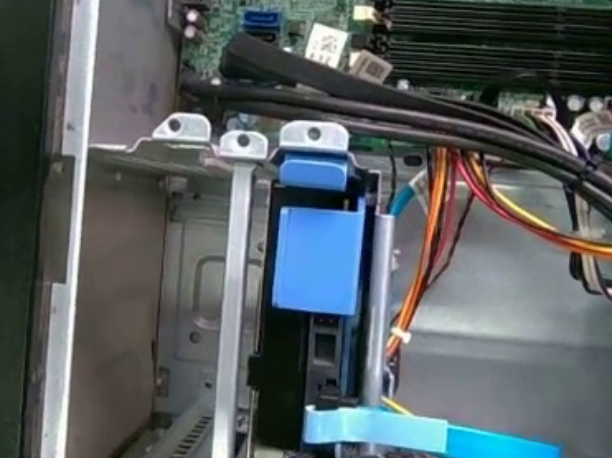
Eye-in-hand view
Q1. For this image, is the spot at 477,279 less than 20cm away from the camera? Yes or no?
A1. no

Q2. Give the 3D distance separating the spot at 10,183 and the spot at 205,389. I need it in centimeters. Number only.
A2. 19.5

Q3. Now find how far the spot at 5,183 is from the spot at 55,358. I need it in centimeters. Number only.
A3. 4.5

Q4. If I drew a straight line from the spot at 477,279 to the spot at 335,79, how long would it be in centimeters? Number only.
A4. 13.6

